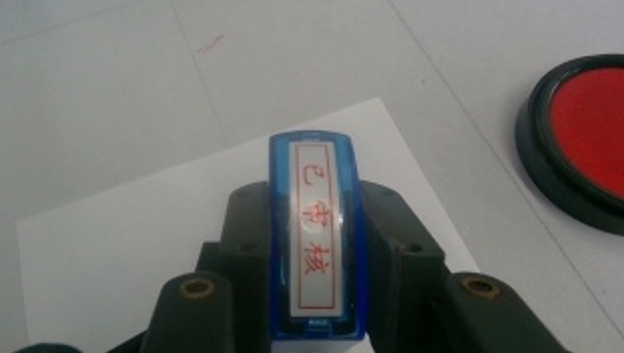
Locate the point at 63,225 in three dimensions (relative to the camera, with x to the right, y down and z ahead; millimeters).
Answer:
(-92, 18, 152)

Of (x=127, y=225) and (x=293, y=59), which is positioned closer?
(x=127, y=225)

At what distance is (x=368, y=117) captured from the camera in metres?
0.176

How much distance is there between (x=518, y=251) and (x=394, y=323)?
9.2 cm

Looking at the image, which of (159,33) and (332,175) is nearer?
(332,175)

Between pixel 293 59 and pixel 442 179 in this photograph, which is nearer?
pixel 442 179

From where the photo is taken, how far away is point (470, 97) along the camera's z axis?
0.181 metres

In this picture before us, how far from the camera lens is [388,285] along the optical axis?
3.09 inches

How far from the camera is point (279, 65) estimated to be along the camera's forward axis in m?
0.187

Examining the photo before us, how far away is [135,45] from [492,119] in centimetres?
15.4

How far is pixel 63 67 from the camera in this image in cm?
18.4

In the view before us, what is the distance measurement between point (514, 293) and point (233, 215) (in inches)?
2.07

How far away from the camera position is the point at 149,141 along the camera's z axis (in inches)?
6.65

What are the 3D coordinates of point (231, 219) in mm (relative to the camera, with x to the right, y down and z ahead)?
(-17, 9, 88)

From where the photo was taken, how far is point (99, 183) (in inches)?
6.30

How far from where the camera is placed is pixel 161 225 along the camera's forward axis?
6.02 inches

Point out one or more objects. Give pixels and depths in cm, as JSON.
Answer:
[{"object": "blue stamp", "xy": [316, 239], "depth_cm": 9.1}]

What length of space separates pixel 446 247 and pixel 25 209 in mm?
154
